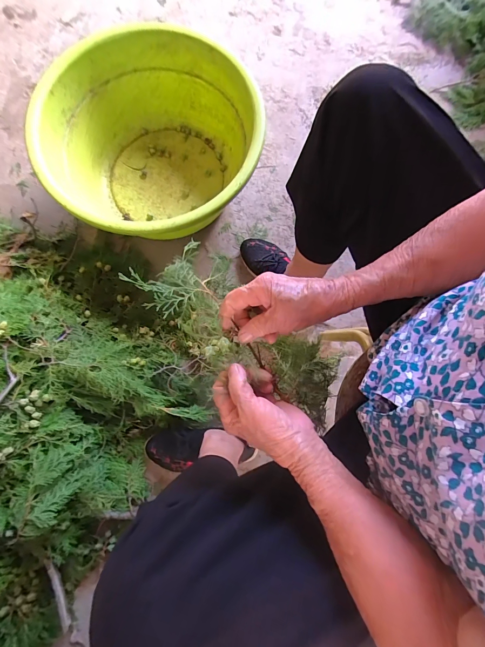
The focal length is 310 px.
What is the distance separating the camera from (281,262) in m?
0.66

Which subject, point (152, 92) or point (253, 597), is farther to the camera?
point (152, 92)

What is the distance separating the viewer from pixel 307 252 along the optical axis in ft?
1.78

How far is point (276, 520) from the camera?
1.005 feet

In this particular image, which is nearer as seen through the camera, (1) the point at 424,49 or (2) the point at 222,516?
(2) the point at 222,516

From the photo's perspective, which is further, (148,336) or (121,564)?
(148,336)

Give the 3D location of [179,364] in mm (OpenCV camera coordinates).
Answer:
(-143, 93, 708)

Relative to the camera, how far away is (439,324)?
0.27 meters

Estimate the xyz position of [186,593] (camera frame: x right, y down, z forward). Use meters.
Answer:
(-0.045, 0.217, 0.250)

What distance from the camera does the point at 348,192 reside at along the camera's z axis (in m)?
0.45

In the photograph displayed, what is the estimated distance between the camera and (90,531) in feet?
2.00

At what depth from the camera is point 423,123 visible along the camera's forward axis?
1.096 ft

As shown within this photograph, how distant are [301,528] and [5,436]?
1.630ft

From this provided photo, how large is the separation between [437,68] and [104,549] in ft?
4.64

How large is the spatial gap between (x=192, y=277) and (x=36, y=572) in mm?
672

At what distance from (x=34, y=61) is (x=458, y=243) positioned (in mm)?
1129

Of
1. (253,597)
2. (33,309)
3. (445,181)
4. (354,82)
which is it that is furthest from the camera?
(33,309)

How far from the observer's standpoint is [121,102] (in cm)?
74.2

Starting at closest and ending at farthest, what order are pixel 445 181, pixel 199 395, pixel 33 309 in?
pixel 445 181 < pixel 33 309 < pixel 199 395

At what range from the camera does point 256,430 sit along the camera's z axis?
301 millimetres

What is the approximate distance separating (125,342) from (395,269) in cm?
53.7

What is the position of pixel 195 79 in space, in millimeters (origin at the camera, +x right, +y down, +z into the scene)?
(-107, -550, 702)

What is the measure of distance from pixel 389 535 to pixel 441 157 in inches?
15.81
